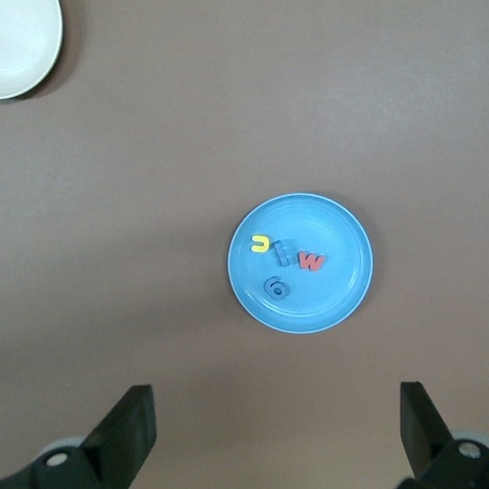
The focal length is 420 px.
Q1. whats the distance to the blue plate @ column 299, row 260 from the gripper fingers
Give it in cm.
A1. My estimate: 42.6 cm.

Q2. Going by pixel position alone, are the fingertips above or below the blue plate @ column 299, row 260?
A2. In the picture, the fingertips are below the blue plate @ column 299, row 260.

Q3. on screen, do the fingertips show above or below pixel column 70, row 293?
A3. The fingertips appear below pixel column 70, row 293 in the picture.

